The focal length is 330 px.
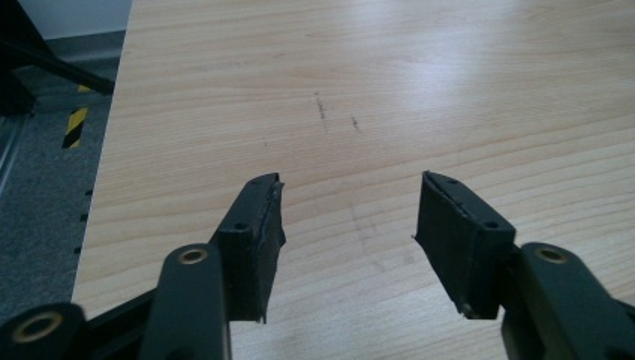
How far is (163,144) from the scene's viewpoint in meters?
0.217

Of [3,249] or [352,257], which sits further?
[3,249]

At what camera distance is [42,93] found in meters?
1.230

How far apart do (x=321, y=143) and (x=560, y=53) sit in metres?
0.234

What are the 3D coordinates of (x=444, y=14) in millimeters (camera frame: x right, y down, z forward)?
(125, -164, 319)

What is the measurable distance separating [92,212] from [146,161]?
4.3 cm

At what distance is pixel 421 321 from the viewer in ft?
0.495

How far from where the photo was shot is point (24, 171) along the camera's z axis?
1.008 metres

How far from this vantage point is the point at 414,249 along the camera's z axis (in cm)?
17.2

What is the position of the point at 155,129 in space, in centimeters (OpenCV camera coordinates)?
(-11.3, -3.5, 22.6)

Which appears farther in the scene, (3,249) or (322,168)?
(3,249)

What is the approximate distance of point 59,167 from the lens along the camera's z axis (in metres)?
1.017

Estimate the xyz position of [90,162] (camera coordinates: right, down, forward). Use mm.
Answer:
(-724, -56, 1027)

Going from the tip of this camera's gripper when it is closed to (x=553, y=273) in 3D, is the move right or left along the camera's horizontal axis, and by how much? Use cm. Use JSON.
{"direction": "right", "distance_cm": 3.6}

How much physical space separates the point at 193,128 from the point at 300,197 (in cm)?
9.5

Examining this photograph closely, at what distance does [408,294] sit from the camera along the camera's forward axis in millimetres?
158

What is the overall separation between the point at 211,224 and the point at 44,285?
0.904 m

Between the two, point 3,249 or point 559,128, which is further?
point 3,249

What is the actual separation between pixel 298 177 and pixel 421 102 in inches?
4.44

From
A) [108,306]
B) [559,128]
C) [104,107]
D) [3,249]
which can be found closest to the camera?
[108,306]

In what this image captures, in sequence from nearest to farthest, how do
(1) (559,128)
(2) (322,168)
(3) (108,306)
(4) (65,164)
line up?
(3) (108,306), (2) (322,168), (1) (559,128), (4) (65,164)

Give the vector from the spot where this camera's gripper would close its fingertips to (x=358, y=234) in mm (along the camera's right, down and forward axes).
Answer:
(13, 22, 64)

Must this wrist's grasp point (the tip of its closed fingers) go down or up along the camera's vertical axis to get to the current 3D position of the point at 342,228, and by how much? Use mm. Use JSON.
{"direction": "down", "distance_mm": 19}

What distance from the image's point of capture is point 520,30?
0.301m

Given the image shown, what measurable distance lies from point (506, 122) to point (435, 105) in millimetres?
51

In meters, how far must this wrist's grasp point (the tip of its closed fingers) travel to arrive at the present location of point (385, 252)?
0.070

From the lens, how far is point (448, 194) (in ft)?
0.289
